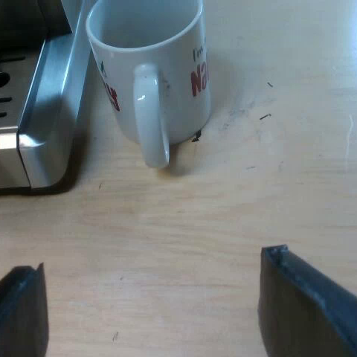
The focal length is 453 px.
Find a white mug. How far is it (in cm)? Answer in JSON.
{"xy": [153, 67], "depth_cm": 29.5}
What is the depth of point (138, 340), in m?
0.277
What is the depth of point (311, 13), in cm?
42.7
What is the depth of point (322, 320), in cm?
8.3
